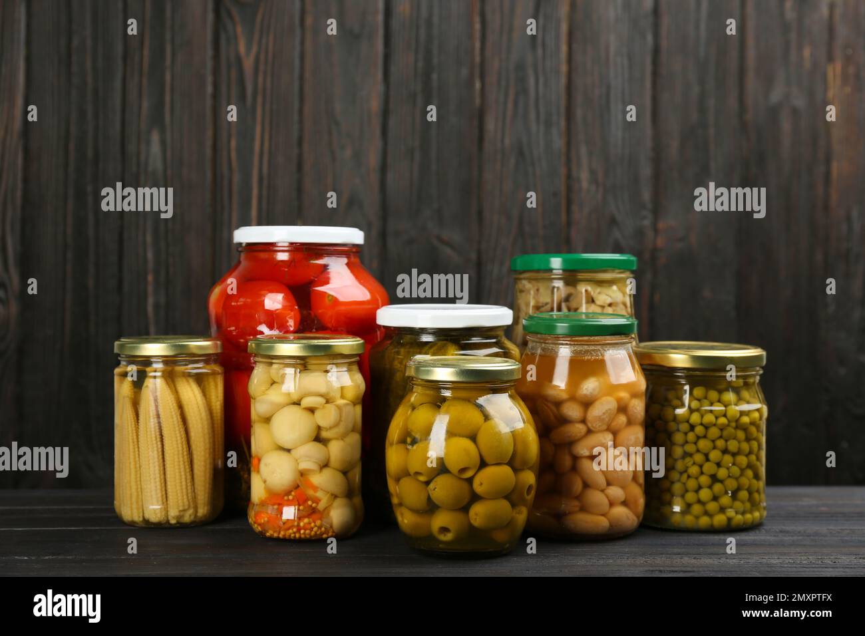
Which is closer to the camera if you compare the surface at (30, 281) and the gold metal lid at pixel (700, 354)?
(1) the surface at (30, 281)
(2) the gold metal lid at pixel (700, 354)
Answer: (2)
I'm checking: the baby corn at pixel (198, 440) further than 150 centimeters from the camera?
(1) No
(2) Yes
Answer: (1)
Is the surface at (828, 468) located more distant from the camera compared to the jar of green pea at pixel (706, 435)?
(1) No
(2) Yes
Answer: (2)
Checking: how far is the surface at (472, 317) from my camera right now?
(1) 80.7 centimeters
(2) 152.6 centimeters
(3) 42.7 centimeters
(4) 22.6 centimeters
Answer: (1)
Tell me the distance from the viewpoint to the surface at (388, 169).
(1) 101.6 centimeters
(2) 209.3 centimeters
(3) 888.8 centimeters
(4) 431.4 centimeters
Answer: (1)
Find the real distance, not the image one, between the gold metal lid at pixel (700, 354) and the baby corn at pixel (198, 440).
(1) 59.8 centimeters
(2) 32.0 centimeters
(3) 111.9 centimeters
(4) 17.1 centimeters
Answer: (2)
